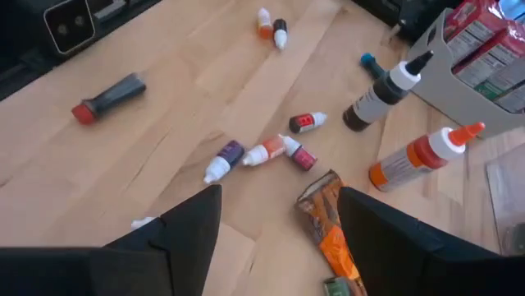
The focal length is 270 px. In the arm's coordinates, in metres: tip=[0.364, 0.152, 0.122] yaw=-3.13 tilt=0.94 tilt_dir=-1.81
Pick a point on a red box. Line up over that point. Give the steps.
Red box: at (474, 21)
Going straight down, the gripper lands at: (220, 251)
Offset right in the picture ≈ 0.296 m
Offset up in the picture ≈ 0.288 m
Picture right, in the arm's axes = (cos(yaw), sin(yaw)) = (cos(-3.13), sin(-3.13)) = (-1.000, -0.012)
Picture up, in the arm's axes = (-sin(yaw), cos(yaw)) = (0.012, -1.000)
Move = offset right · picture right + offset up · picture up = 0.296 · (-1.000, -0.012) + 0.288 · (0.012, -1.000) = (-0.293, -0.292) m
Goal = tip + move = (0.364, 0.152) + (-0.293, -0.292) = (0.071, -0.140) m
Distance to move = √((-0.293)² + (-0.292)²) = 0.414 m
Lined up before the move (within 0.02 m)? 0.414 ≥ 0.02, so no
